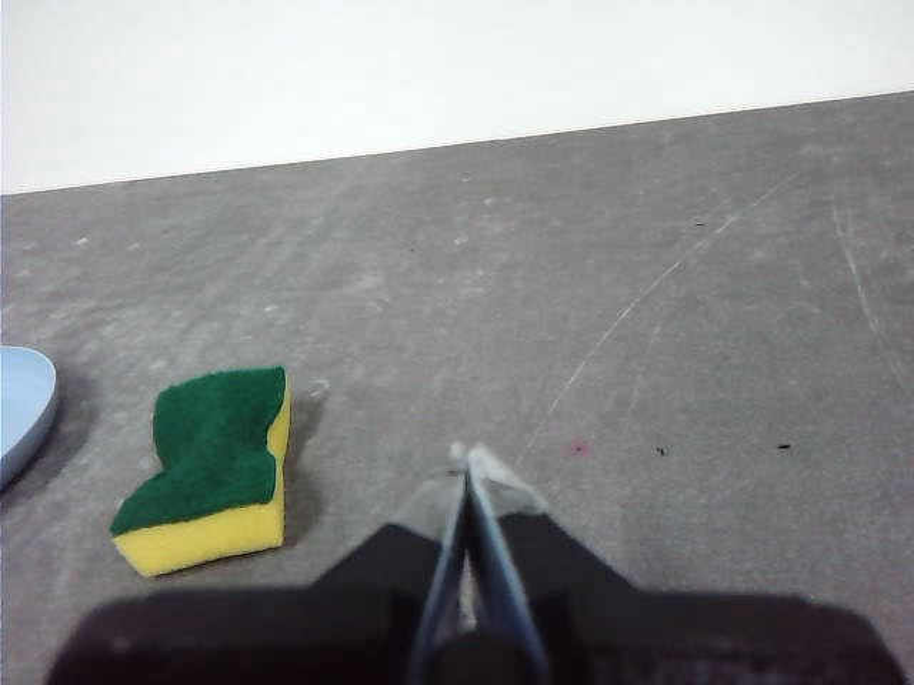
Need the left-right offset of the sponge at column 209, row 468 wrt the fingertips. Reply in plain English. 0.113 m left, roughly.
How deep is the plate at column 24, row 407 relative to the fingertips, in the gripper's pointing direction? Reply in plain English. Estimated 0.232 m.
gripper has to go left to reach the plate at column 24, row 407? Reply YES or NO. YES
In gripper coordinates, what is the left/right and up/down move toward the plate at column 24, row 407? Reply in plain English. The gripper should go 0.265 m left and 0.105 m down.
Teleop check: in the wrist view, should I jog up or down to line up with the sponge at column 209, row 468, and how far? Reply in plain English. You need 0.082 m down.
